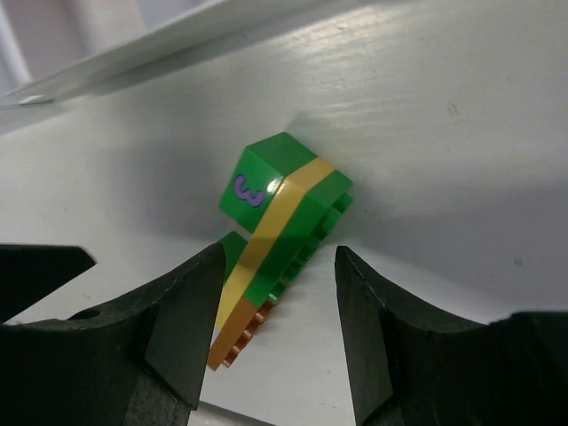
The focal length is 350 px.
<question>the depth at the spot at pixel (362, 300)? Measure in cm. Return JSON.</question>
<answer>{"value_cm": 9.2}</answer>
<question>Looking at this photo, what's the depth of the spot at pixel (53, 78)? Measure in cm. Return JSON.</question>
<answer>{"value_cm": 15.8}</answer>
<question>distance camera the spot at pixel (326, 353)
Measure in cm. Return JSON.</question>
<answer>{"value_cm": 19.3}</answer>
